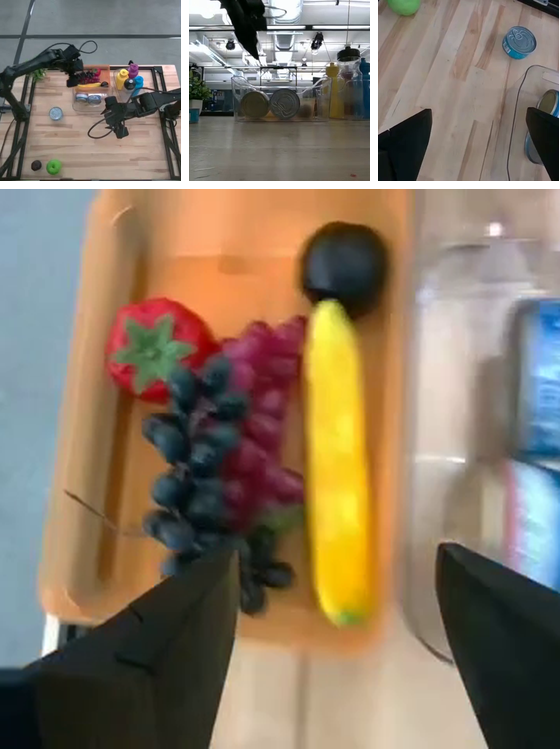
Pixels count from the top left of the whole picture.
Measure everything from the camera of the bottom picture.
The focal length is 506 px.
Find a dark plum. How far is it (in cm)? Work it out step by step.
Location: (341, 259)
Edge pixels: (303, 251), (387, 282)
Span in pixels = √((387 − 303)² + (282 − 251)²) = 90 px
Real span ≈ 5.2 cm
Distance from the camera = focal length × real span / span in pixels = 506 × 5.2 / 90 = 29.2 cm
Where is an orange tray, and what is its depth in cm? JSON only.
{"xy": [97, 423], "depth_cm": 30.8}
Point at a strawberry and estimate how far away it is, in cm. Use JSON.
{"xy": [154, 345], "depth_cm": 28.3}
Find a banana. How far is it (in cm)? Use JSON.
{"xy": [336, 455], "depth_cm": 27.9}
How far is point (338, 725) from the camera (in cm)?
30.1
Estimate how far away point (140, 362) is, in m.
0.285
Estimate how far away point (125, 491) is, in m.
0.335
